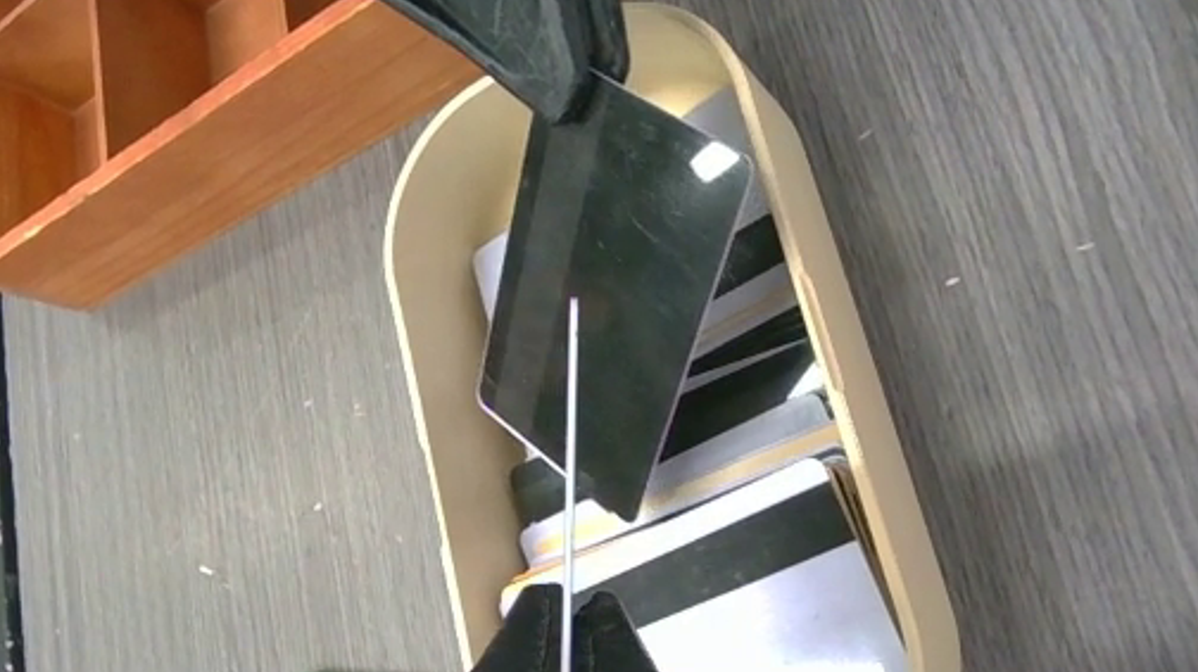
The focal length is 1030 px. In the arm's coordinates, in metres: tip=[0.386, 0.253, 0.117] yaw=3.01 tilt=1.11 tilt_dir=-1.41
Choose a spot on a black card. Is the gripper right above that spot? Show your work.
Black card: at (631, 198)
Going straight down, the gripper lands at: (746, 624)
Error right in the picture ≈ -0.007 m
Error up in the picture ≈ 0.080 m
Picture right, in the arm's axes = (cos(yaw), sin(yaw)) = (cos(3.01), sin(3.01)) = (-0.991, 0.131)
Picture up, in the arm's axes = (-sin(yaw), cos(yaw)) = (-0.131, -0.991)
Move = error right * picture right + error up * picture up = -0.007 * (-0.991, 0.131) + 0.080 * (-0.131, -0.991) = (-0.004, -0.080) m
New position = tip + move = (0.386, 0.253) + (-0.004, -0.080) = (0.382, 0.173) m
Length of the move = sqrt((-0.004)^2 + (-0.080)^2) = 0.080 m
Lined up (within 0.02 m)? 0.080 >= 0.02, so no
